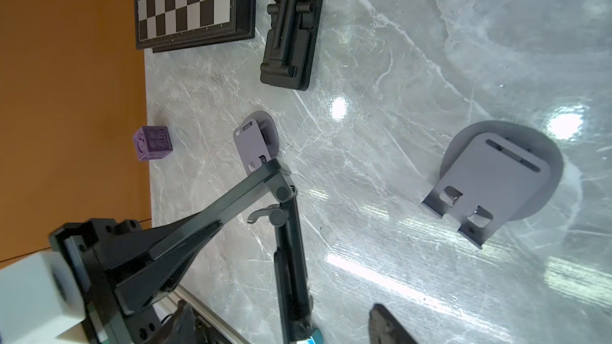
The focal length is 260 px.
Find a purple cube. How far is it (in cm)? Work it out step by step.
Pixel: (152, 143)
Edge pixels: (134, 146), (170, 138)
Apparent size = √((170 − 134)² + (146 − 138)²) = 37 px
True size ≈ 7.7 cm
Distance = focal length × true size / apparent size = 260 × 7.7 / 37 = 54.1 cm
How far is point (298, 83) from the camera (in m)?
0.34
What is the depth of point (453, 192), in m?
0.25
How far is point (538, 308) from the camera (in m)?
0.23
